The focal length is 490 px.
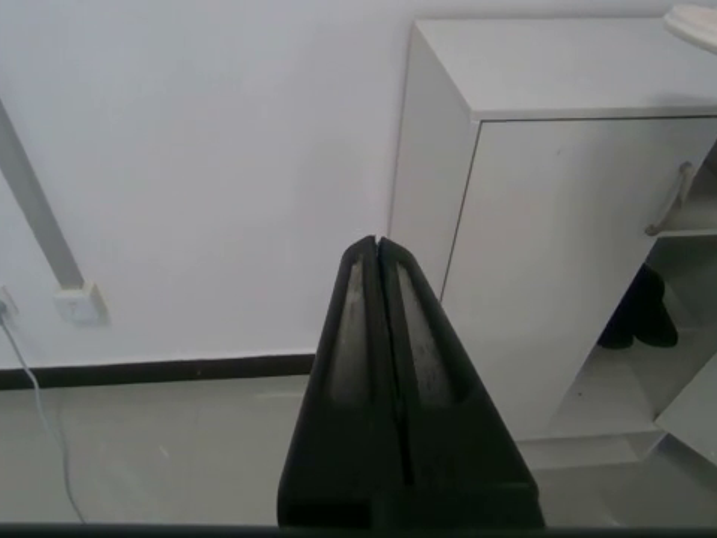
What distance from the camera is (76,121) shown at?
2.310ft

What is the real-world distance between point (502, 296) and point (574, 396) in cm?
52.4

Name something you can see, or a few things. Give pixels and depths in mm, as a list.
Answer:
- cabinet (563, 67): 538 mm
- silvery grey handle (669, 201): 557 mm

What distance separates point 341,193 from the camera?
0.847 m

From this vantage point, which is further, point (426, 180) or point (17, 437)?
point (17, 437)

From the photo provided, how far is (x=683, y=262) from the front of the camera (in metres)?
0.912

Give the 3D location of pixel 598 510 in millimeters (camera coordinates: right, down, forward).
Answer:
(492, 497, 1018)

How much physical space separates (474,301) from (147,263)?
60.5 cm

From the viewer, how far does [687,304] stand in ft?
2.962

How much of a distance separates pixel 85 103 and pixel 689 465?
1376 mm

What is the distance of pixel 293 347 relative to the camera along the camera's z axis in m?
1.113

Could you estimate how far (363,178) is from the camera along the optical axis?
83.1cm

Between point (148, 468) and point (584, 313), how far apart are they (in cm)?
88.7

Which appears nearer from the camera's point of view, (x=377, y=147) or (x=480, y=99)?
(x=480, y=99)

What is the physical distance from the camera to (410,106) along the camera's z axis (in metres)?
0.701

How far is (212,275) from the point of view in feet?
3.068

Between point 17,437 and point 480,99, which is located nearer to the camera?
point 480,99

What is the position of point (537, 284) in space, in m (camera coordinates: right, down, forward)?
(0.224, 0.020, 0.626)
